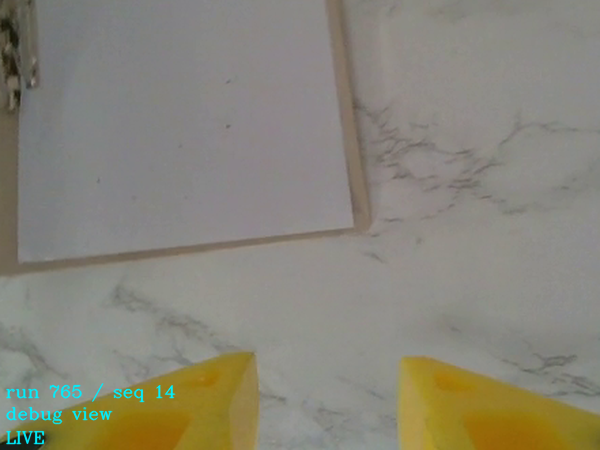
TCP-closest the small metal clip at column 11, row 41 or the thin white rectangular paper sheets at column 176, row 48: The thin white rectangular paper sheets.
